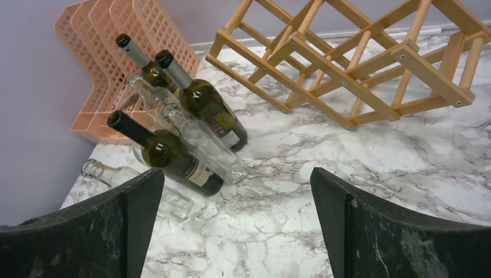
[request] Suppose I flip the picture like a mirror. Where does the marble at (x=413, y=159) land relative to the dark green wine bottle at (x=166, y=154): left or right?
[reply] Left
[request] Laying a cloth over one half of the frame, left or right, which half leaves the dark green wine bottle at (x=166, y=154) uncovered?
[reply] Right
